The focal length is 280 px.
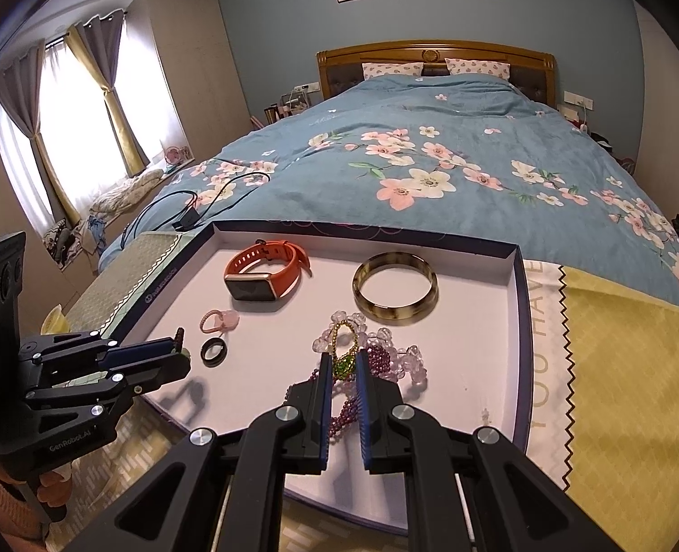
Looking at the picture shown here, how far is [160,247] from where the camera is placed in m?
0.344

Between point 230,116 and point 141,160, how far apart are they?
0.959m

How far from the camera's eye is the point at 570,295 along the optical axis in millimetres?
158

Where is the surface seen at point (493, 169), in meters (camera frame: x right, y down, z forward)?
(0.358, -0.256, 0.544)

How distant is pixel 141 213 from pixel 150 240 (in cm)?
60.3

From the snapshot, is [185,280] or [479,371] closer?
[479,371]

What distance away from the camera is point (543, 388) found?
0.405 ft

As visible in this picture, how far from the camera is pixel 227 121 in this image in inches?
88.70

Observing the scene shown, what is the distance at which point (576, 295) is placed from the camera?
156 mm

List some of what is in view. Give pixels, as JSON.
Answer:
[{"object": "purple bracelet", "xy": [340, 409]}]

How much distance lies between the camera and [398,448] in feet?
0.218

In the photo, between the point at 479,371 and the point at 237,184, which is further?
the point at 237,184

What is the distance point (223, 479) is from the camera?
0.061 metres

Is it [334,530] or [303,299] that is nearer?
[334,530]

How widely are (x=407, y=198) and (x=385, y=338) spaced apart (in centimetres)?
30.5

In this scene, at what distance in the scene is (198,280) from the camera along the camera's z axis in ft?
0.856

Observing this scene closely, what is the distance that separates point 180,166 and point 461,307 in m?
2.548

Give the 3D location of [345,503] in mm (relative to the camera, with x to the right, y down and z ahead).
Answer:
(3, 113, 104)
